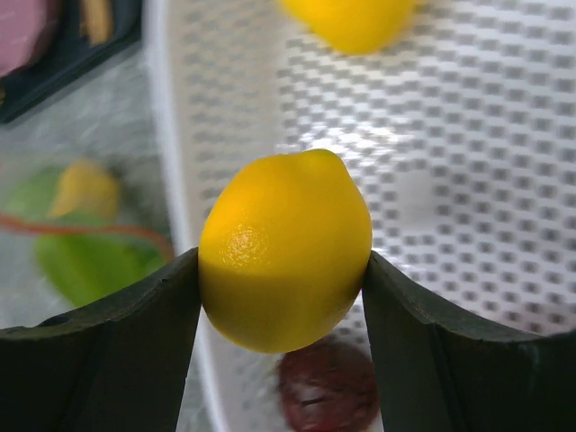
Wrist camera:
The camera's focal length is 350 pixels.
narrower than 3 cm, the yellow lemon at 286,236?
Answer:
no
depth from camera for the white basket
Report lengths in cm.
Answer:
In this image, the depth of the white basket is roughly 20.6 cm.
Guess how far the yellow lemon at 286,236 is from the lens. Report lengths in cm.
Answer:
From the viewpoint of this photo, the yellow lemon at 286,236 is 11.1 cm away.
